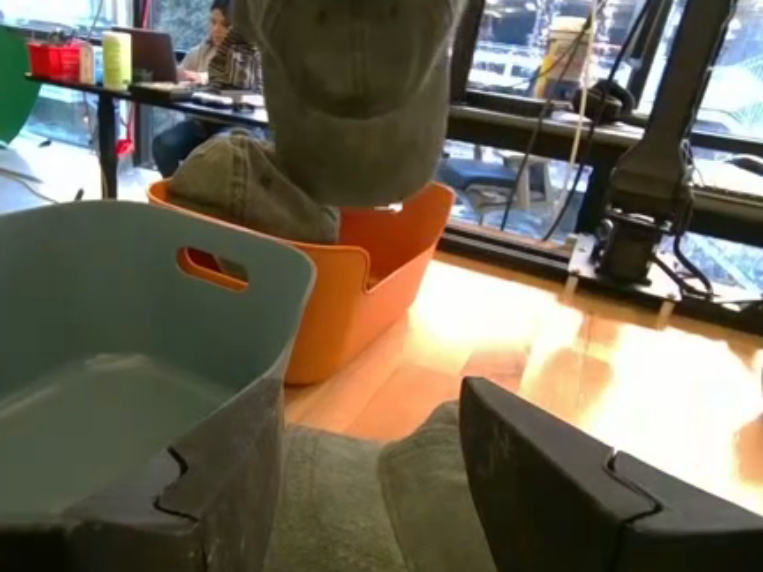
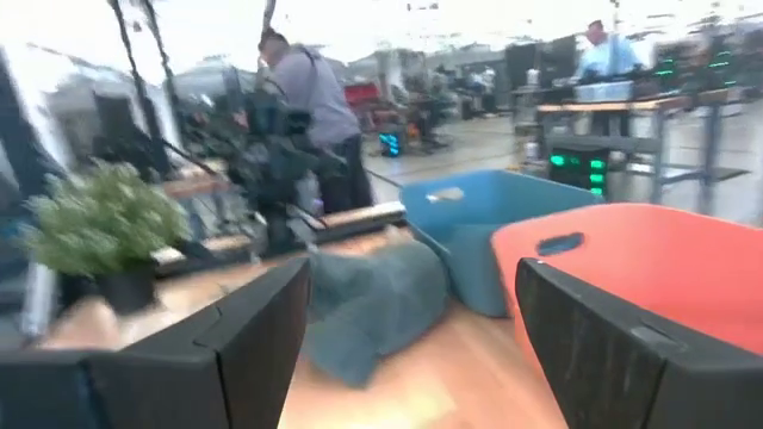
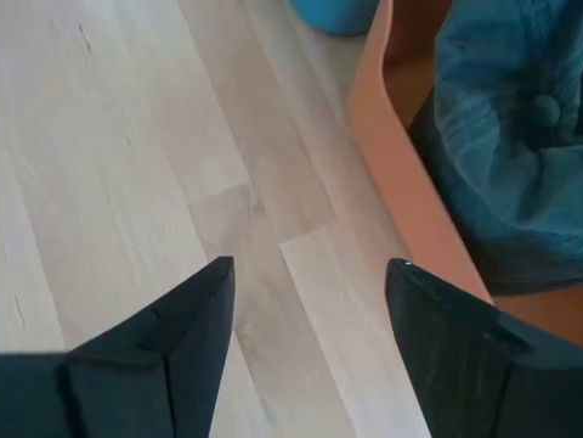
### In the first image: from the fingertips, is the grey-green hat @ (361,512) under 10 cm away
No

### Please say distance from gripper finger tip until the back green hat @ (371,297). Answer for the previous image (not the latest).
31.0 cm

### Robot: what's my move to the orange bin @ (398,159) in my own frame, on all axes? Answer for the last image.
Right 6.1 cm; up 0.6 cm; forward 13.4 cm

